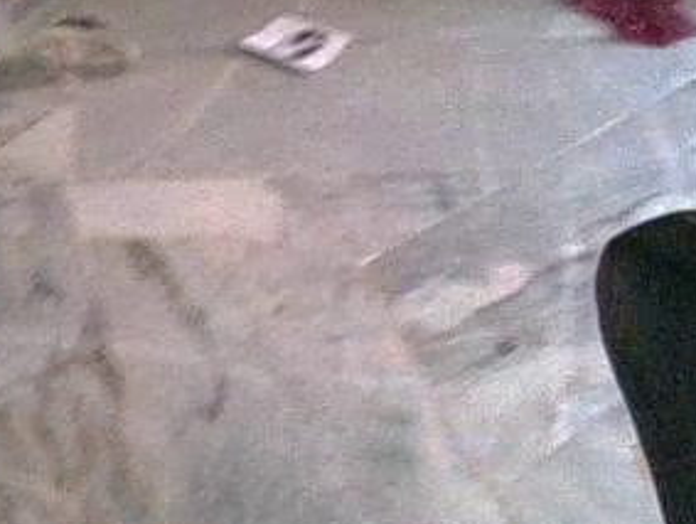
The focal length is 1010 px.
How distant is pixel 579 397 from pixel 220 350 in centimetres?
38.2

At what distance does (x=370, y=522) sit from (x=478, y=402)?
0.625ft

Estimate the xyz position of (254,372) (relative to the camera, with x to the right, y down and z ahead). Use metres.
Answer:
(-0.100, 0.118, 1.070)

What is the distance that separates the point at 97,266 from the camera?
115.1 centimetres

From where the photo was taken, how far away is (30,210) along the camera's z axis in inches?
47.46

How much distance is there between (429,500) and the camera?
0.991m

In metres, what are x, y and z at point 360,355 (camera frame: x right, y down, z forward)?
(0.011, 0.101, 1.105)

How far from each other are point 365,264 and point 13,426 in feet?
1.470

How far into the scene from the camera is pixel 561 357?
3.750 feet

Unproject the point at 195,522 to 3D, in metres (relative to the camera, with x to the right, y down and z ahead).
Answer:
(-0.143, 0.244, 0.942)

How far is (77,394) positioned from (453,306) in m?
0.436

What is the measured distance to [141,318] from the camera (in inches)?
43.46

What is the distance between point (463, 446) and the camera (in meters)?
1.040

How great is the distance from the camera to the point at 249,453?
3.280 feet

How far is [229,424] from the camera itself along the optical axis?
3.347 feet

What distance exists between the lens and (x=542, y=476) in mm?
1027
